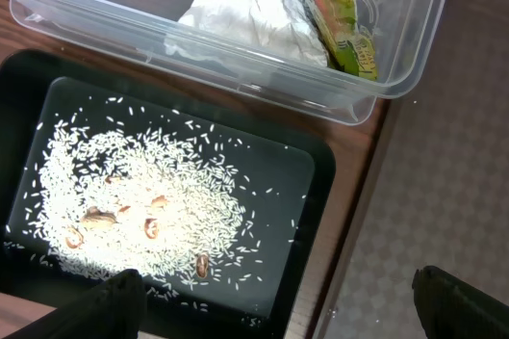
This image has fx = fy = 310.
Query: quick check: the black tray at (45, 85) left or right of the tool tip
Result: Left
Query: Teleop check — nudging the hand 4 inches forward, would it still be short of the black tray? Yes or no?
Result: Yes
